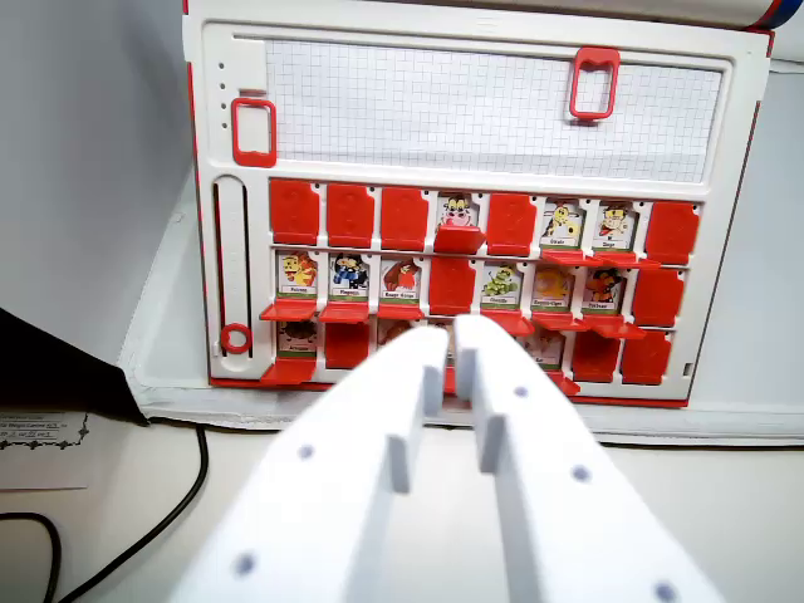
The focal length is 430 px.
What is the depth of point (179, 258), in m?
0.344
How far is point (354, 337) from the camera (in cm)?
27.6
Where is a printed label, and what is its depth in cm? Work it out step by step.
Pixel: (347, 266)
Endpoints: (331, 276), (368, 278)
Size in the image = sqrt((368 - 331)^2 + (278 - 276)^2) = 37 px
Physical size: about 2.4 cm
Distance = focal length * physical size / size in the image = 430 * 2.4 / 37 = 27.9 cm
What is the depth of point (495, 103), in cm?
24.4
